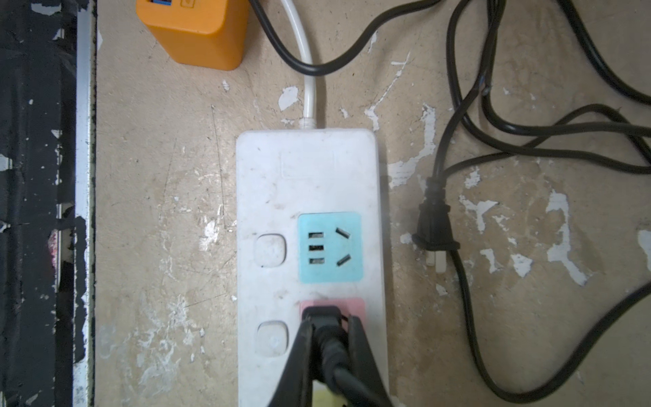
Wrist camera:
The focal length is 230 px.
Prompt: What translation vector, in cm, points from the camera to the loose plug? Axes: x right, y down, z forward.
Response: 6.3, 1.4, 13.0

